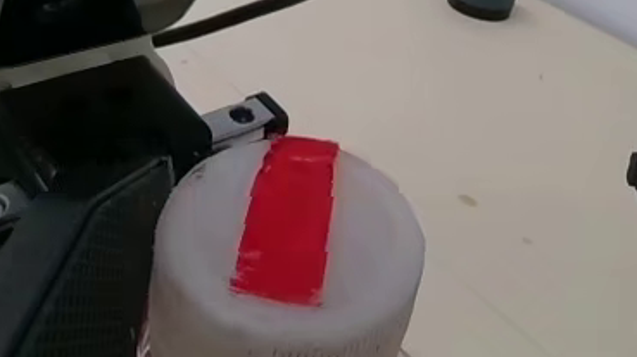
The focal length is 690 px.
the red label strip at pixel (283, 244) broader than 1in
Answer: No.
